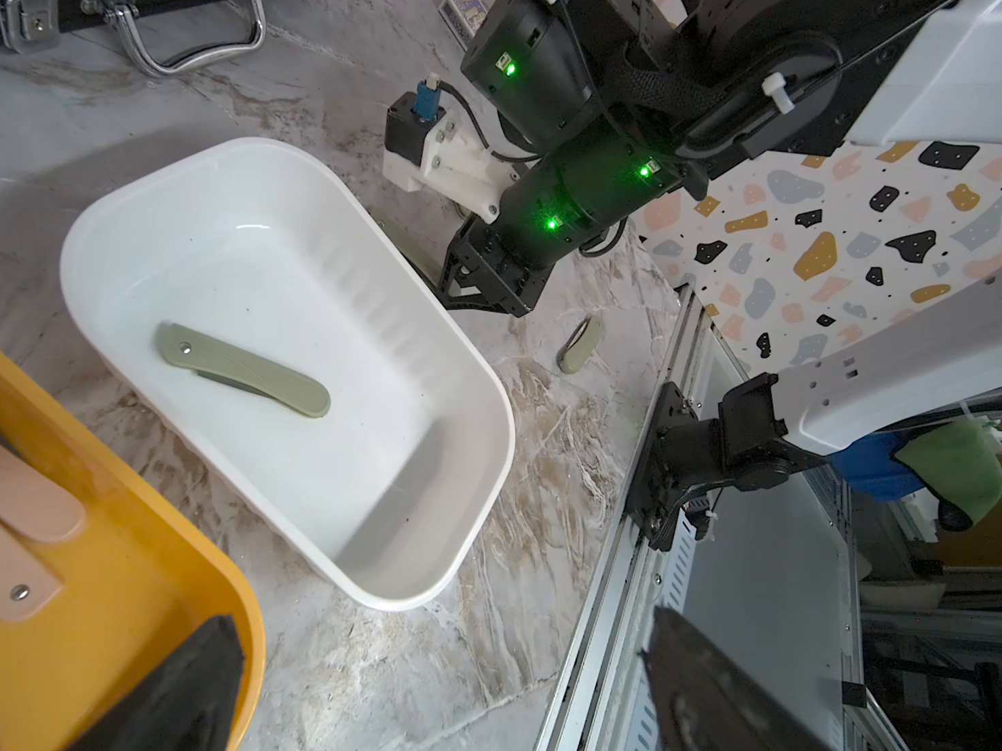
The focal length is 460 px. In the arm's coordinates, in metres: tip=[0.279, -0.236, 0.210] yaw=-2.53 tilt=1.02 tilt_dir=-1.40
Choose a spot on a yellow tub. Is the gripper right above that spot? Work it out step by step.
Yellow tub: pixel (19, 686)
Going straight down, the gripper lands at: (267, 611)
Offset right in the picture ≈ -0.080 m
Offset up in the picture ≈ -0.027 m
Picture right, in the arm's axes = (cos(yaw), sin(yaw)) = (cos(-2.53), sin(-2.53)) = (-0.819, -0.574)
Picture up, in the arm's axes = (-sin(yaw), cos(yaw)) = (0.574, -0.819)
Move = offset right · picture right + offset up · picture up = -0.080 · (-0.819, -0.574) + (-0.027) · (0.574, -0.819) = (0.050, 0.068) m
New position = tip + move = (0.279, -0.236) + (0.050, 0.068) = (0.329, -0.168) m
Distance to move = √(0.050² + 0.068²) = 0.084 m
Lined up (within 0.02 m)? 0.084 ≥ 0.02, so no
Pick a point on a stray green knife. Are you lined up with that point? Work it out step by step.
Stray green knife: pixel (231, 366)
Going straight down, the gripper lands at: (267, 611)
Offset right in the picture ≈ -0.026 m
Offset up in the picture ≈ 0.117 m
Picture right, in the arm's axes = (cos(yaw), sin(yaw)) = (cos(-2.53), sin(-2.53)) = (-0.819, -0.574)
Picture up, in the arm's axes = (-sin(yaw), cos(yaw)) = (0.574, -0.819)
Move = offset right · picture right + offset up · picture up = -0.026 · (-0.819, -0.574) + 0.117 · (0.574, -0.819) = (0.088, -0.081) m
New position = tip + move = (0.279, -0.236) + (0.088, -0.081) = (0.367, -0.317) m
Distance to move = √(0.088² + (-0.081)²) = 0.120 m
Lined up (within 0.02 m)? 0.120 ≥ 0.02, so no
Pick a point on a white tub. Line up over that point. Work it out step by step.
White tub: pixel (236, 247)
Going straight down, the gripper lands at: (267, 611)
Offset right in the picture ≈ -0.035 m
Offset up in the picture ≈ 0.194 m
Picture right, in the arm's axes = (cos(yaw), sin(yaw)) = (cos(-2.53), sin(-2.53)) = (-0.819, -0.574)
Picture up, in the arm's axes = (-sin(yaw), cos(yaw)) = (0.574, -0.819)
Move = offset right · picture right + offset up · picture up = -0.035 · (-0.819, -0.574) + 0.194 · (0.574, -0.819) = (0.140, -0.139) m
New position = tip + move = (0.279, -0.236) + (0.140, -0.139) = (0.419, -0.375) m
Distance to move = √(0.140² + (-0.139)²) = 0.197 m
Lined up before the move (within 0.02 m)? 0.197 ≥ 0.02, so no
